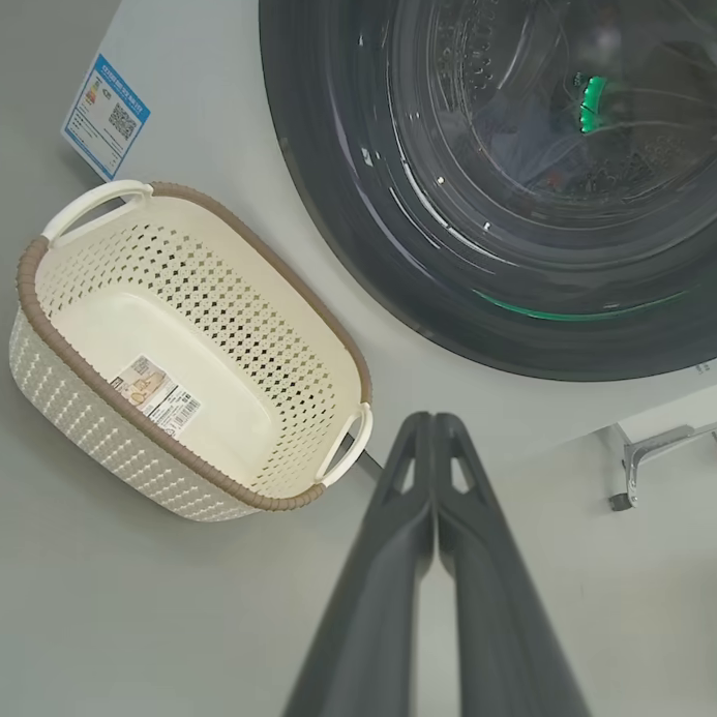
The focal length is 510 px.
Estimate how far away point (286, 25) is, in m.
0.39
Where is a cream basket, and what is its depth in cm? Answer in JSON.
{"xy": [157, 291], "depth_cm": 54.7}
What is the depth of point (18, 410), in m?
0.42
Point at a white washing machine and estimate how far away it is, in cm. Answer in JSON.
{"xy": [650, 198], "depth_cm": 43.6}
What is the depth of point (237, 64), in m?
0.44
